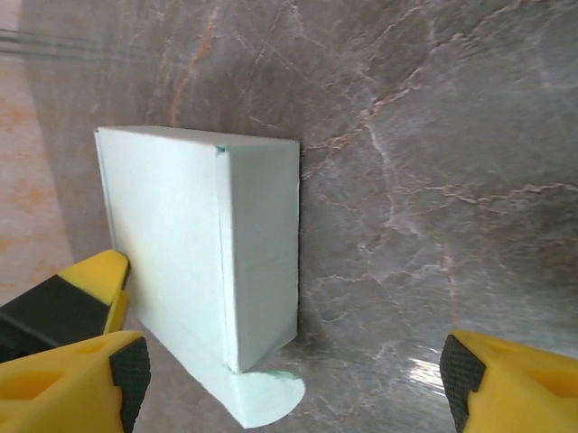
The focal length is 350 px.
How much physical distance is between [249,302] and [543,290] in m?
0.107

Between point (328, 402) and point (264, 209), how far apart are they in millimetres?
108

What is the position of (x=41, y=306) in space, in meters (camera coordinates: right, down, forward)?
(-0.142, 0.052, 0.198)

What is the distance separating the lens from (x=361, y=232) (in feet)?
0.475

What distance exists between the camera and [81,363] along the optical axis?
0.071m

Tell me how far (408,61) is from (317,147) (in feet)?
0.166

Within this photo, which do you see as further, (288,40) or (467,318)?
(288,40)

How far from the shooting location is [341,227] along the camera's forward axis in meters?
0.152

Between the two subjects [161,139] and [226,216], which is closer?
[226,216]

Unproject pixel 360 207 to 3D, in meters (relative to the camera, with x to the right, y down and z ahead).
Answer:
(0.027, -0.002, 0.143)

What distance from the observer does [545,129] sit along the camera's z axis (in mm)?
94

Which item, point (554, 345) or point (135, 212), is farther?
point (135, 212)

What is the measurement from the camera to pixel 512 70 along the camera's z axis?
0.318 feet

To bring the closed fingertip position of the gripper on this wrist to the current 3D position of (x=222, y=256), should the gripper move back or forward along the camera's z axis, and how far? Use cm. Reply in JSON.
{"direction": "forward", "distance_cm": 5.4}

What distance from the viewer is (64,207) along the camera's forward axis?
1.792ft

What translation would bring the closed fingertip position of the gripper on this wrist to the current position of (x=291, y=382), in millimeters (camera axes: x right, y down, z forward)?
(-1, 45, 72)

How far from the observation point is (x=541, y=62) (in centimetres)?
9.2

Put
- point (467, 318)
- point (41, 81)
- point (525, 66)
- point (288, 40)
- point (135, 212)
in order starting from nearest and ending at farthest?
1. point (525, 66)
2. point (467, 318)
3. point (288, 40)
4. point (135, 212)
5. point (41, 81)

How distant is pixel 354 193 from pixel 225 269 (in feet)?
0.203

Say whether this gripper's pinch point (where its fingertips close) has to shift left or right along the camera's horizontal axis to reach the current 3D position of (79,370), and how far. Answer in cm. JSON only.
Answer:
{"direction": "left", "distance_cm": 4.2}

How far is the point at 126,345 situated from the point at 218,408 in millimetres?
234

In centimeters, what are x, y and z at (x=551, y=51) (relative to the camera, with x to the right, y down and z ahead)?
(6.7, -4.2, 9.0)

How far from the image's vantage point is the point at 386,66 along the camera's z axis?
0.123m

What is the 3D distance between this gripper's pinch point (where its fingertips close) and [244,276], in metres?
0.060

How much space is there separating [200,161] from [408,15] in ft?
0.302

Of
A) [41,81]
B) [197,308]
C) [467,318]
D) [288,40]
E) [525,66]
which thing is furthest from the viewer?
[41,81]

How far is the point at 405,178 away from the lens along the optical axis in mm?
126
